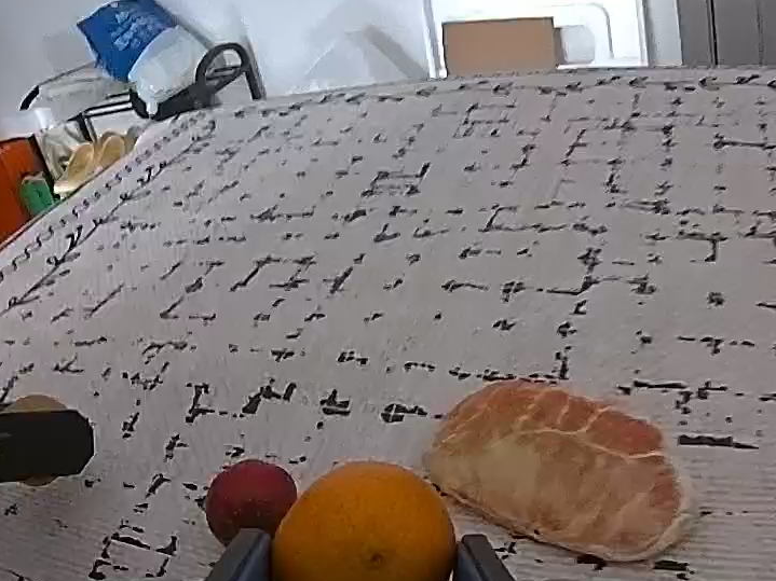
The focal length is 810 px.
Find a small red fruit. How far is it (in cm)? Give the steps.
Pixel: (250, 498)
Endpoints: (205, 508), (296, 489)
Size in pixels = √((296 − 205)² + (508 − 489)²) = 93 px
True size ≈ 2.4 cm
Distance = focal length × true size / size in pixels = 810 × 2.4 / 93 = 20.9 cm
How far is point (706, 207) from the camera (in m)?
0.284
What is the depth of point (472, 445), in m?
0.201
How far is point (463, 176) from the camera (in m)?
0.351
